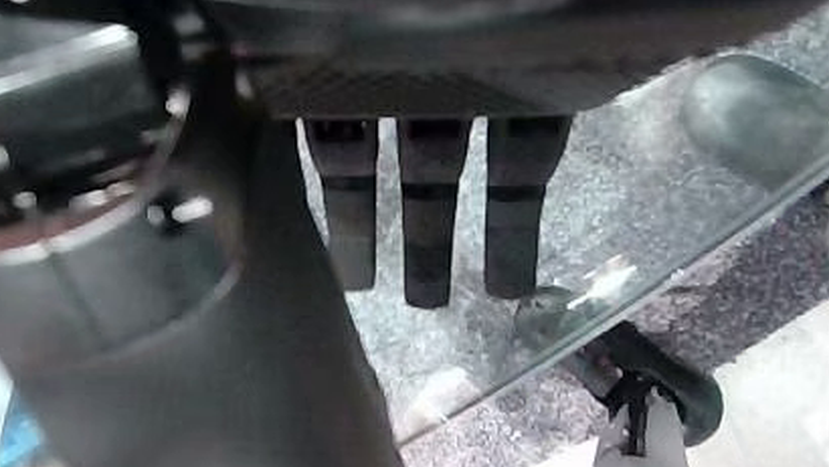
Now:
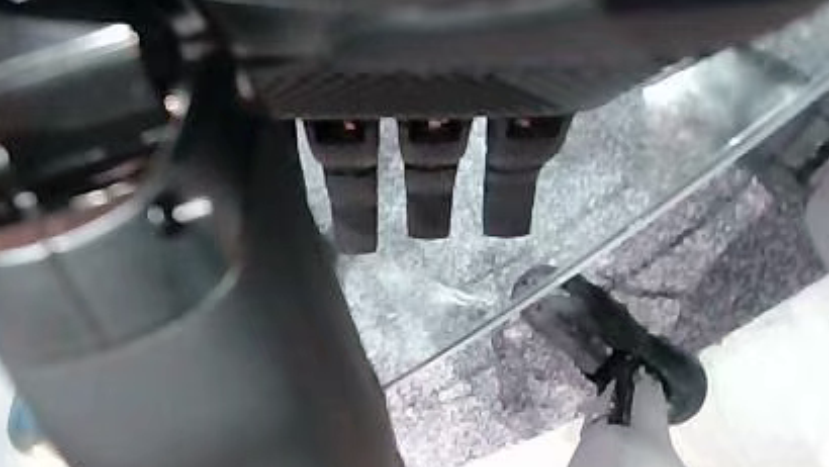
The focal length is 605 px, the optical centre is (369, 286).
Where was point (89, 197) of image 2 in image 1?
on the gripper
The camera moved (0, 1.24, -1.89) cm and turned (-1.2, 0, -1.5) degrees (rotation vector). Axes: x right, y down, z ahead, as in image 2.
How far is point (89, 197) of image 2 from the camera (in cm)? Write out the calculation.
Same point in image 1: it moves with the camera, so can't triangulate
Depth by eye ≈ 5.2 cm
